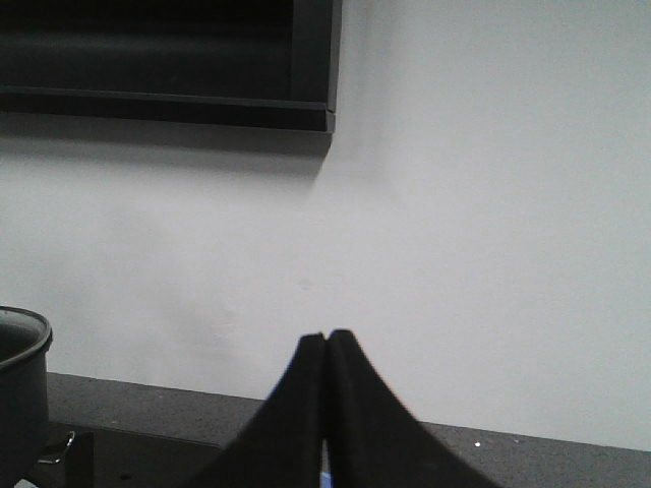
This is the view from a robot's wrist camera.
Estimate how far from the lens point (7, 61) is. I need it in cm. 51.6 centimetres
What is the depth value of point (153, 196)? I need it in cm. 55.1 centimetres
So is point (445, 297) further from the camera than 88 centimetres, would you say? No
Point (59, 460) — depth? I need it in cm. 36.7 centimetres
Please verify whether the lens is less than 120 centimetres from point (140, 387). Yes
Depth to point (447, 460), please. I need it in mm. 66 millimetres
